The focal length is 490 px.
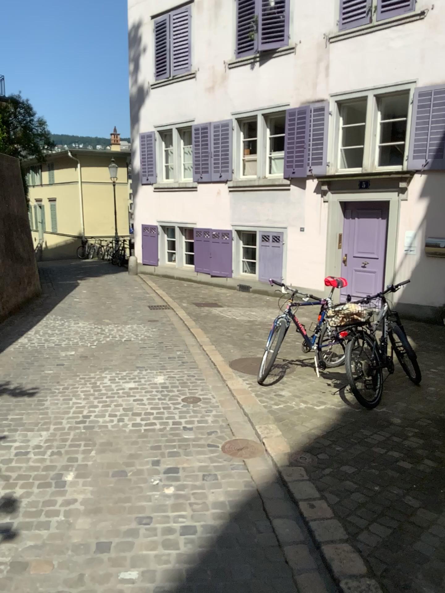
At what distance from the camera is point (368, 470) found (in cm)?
307

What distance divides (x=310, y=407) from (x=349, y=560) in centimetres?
194

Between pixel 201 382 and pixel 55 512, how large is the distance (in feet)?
7.63

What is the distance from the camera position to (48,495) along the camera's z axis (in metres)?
2.73

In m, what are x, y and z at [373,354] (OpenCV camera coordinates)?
(1.36, 0.54, 4.47)

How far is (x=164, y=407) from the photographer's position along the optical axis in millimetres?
4121

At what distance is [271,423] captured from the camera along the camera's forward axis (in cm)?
380

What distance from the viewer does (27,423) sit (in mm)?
3750

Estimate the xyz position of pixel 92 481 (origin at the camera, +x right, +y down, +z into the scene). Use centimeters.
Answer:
(-77, 110, 289)

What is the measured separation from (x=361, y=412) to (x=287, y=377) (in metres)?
1.03

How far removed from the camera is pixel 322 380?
16.1ft

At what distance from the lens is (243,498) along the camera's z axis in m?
2.78

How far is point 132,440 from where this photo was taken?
11.4ft

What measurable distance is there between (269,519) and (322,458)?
2.49ft

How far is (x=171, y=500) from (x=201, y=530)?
12.5 inches

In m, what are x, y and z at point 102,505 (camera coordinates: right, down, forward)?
(-0.66, 1.14, 2.66)

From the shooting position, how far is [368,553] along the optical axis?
2275 mm
